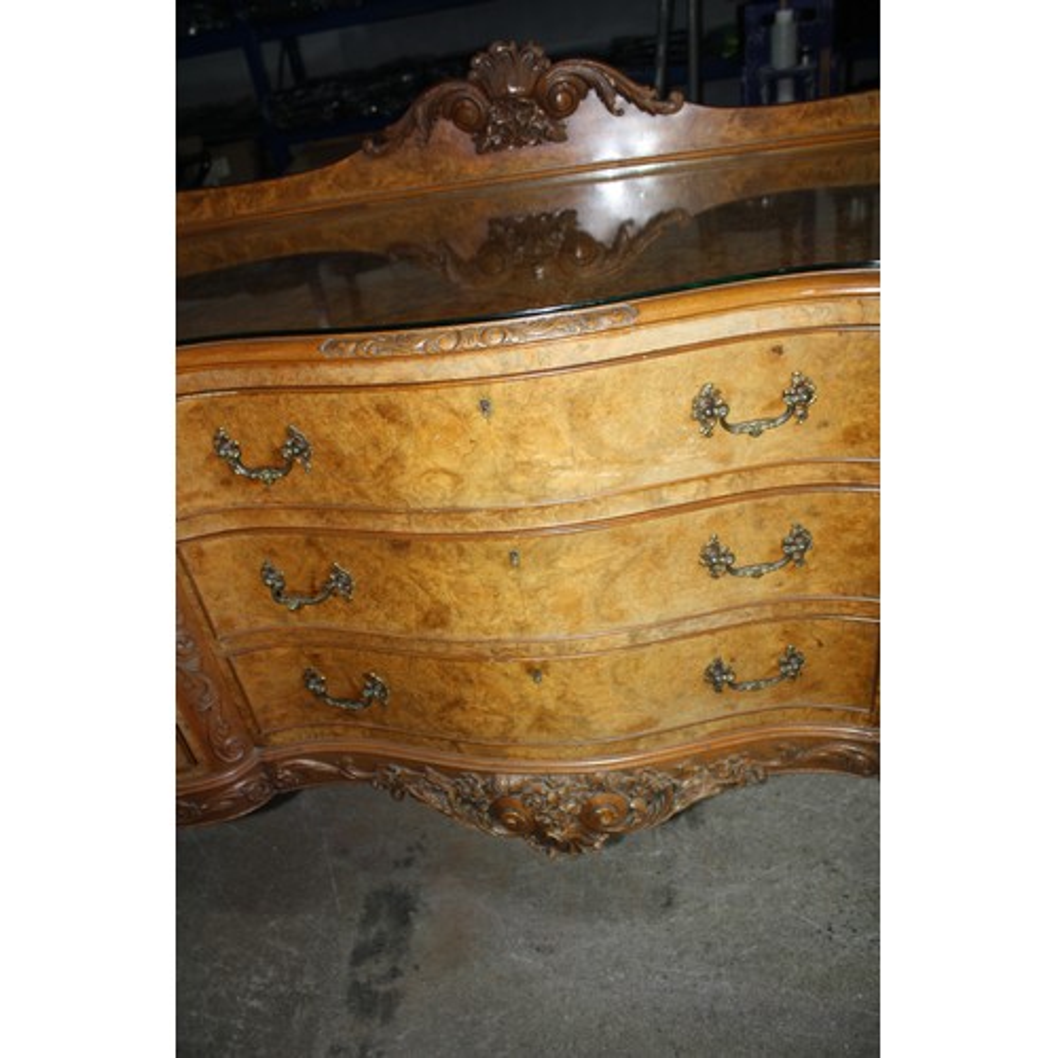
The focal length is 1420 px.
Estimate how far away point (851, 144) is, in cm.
203.0
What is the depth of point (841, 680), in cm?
189.3
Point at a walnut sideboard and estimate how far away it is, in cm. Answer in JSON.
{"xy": [532, 455], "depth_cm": 169.7}
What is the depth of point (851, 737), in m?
1.92
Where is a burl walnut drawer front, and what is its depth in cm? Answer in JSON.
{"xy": [534, 426], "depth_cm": 167.6}
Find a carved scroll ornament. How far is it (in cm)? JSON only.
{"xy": [578, 792], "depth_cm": 192.4}
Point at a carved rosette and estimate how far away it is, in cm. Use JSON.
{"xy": [517, 100], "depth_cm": 204.6}
